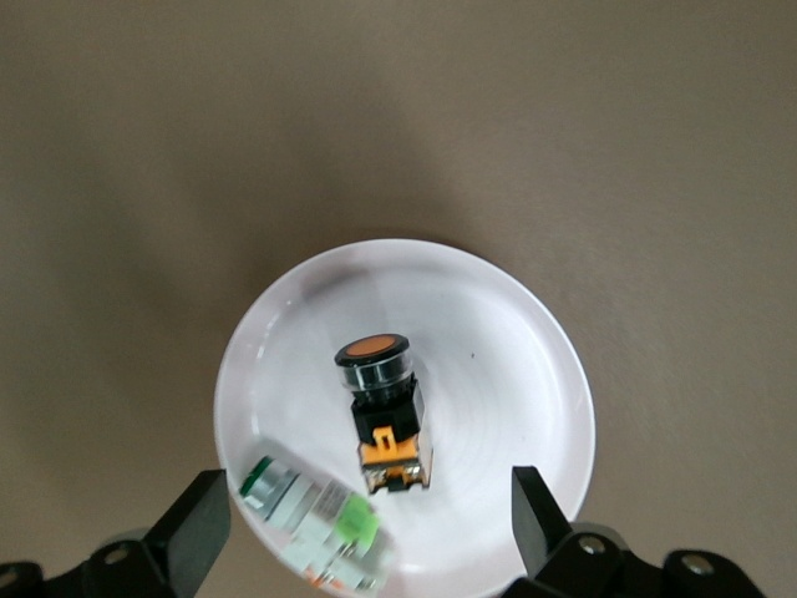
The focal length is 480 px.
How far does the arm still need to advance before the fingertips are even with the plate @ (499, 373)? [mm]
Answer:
75
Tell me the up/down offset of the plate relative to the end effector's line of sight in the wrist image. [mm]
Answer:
16 up
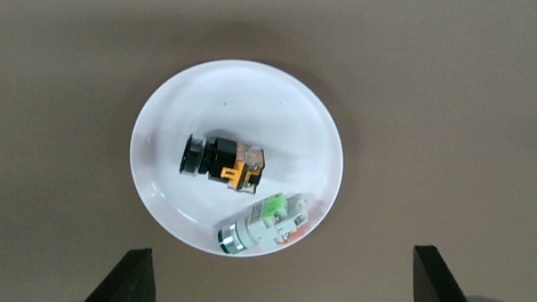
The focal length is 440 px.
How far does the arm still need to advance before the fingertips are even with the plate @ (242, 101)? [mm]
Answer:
227
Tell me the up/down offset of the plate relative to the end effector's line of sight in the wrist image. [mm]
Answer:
28 up
